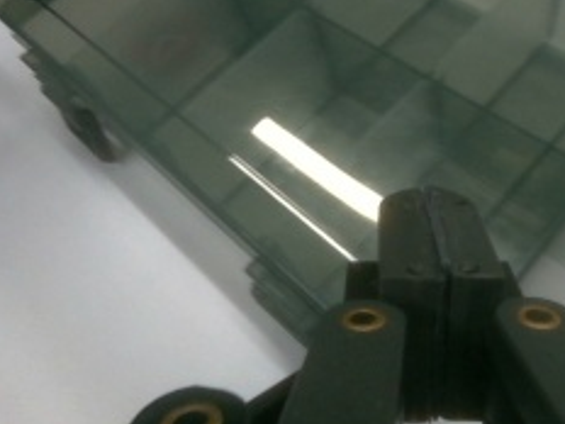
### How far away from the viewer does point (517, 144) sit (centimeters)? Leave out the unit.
12.6

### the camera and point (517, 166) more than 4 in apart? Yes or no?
Yes.

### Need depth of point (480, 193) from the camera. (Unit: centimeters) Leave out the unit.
15.7

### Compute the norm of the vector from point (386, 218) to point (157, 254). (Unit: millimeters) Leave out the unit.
111

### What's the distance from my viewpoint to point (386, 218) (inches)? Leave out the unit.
3.8

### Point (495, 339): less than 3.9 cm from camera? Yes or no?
No.

